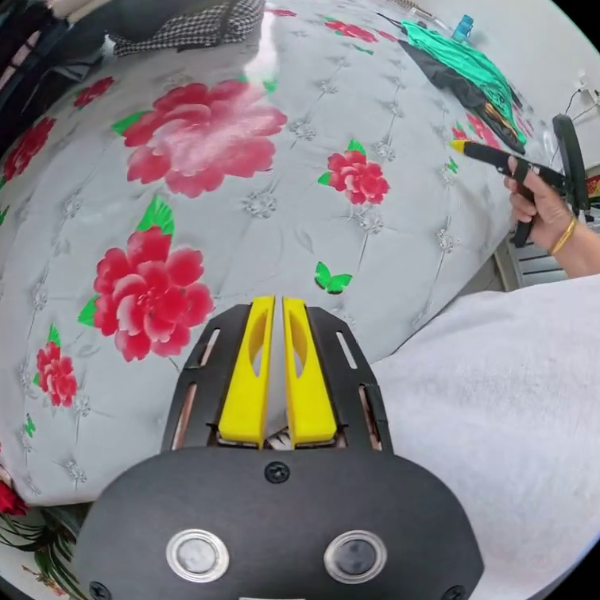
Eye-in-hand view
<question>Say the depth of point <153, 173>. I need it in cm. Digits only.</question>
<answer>20.7</answer>
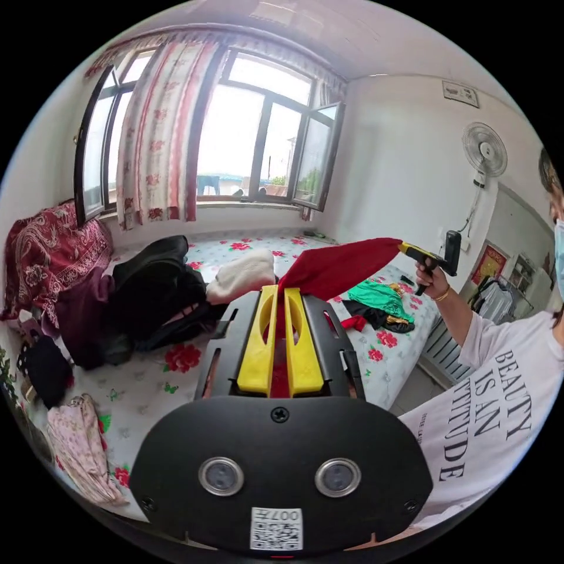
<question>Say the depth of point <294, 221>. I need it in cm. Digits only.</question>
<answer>233.5</answer>
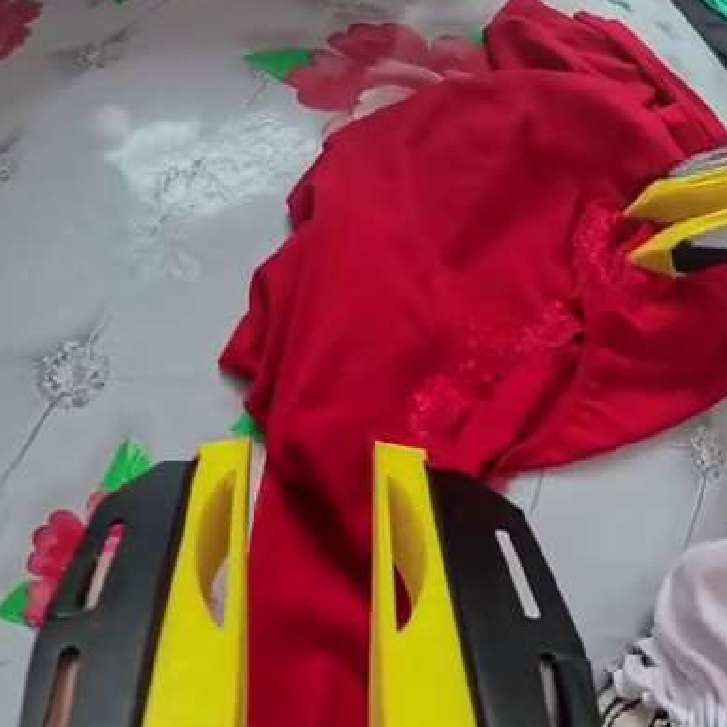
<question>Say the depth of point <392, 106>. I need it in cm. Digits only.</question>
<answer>35.2</answer>
